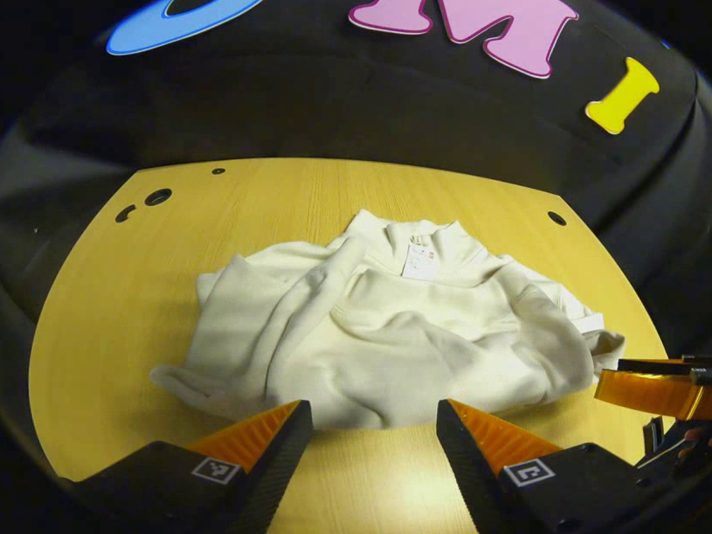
The cream sweatshirt near (386, 338) is how far from the camera?
Answer:
25.2 centimetres.
Based on this photo, what's the distance between the point at (467, 260) and the cream sweatshirt near (386, 338)?
Answer:
18.4 centimetres.
What is the true 3D distance from the point at (321, 254) to the point at (360, 141)?
Answer:
30.1 centimetres.
Say whether the point at (404, 165) sits closer to the lens than the point at (467, 260) does. True or false?
Answer:
False.
depth from camera for the point at (389, 86)
Answer:
35.3 centimetres.
